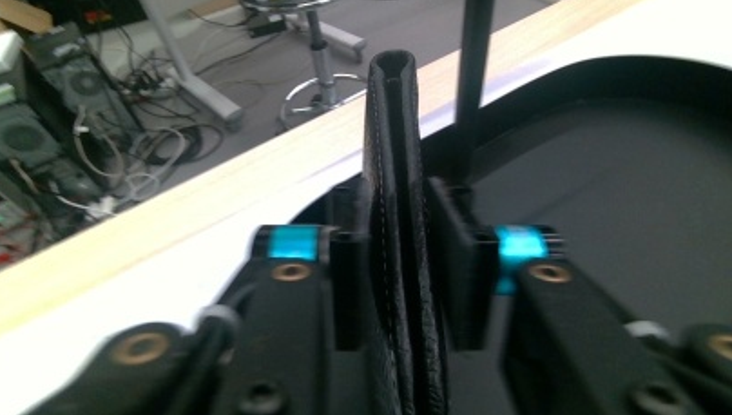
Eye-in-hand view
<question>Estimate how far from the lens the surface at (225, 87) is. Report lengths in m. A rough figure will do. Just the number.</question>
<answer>1.5</answer>
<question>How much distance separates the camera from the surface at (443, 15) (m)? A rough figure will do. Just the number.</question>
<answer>1.7</answer>
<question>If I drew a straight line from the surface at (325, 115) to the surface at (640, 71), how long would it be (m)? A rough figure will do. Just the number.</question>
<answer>0.2</answer>
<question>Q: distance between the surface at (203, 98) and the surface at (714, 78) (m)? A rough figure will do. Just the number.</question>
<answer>1.4</answer>
